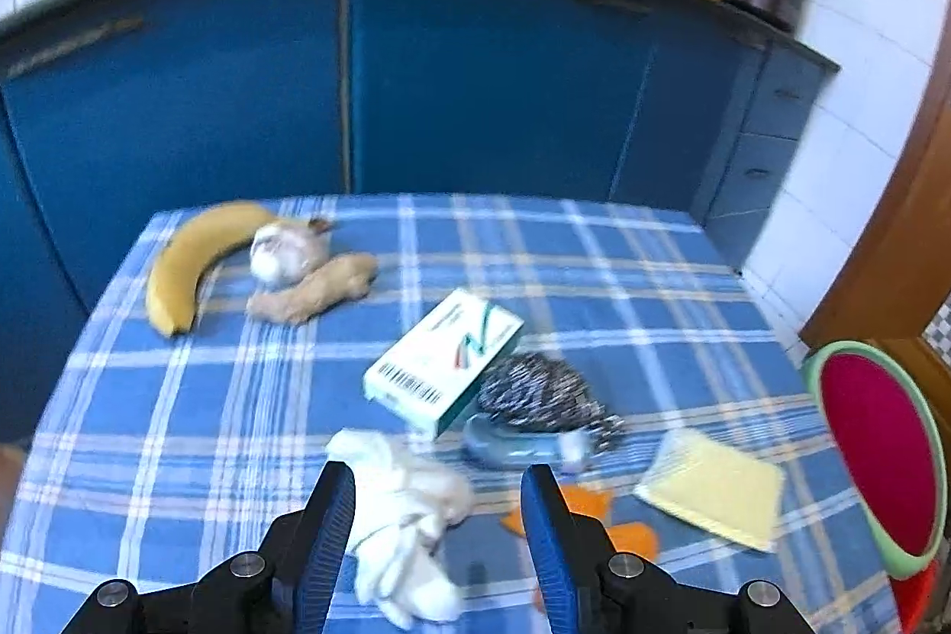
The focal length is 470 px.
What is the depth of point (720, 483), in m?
0.21
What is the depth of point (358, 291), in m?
0.31
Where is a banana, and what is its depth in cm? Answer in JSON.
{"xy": [221, 229], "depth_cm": 32.7}
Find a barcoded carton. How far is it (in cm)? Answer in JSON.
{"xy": [429, 377], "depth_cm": 25.3}
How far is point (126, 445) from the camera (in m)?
0.23
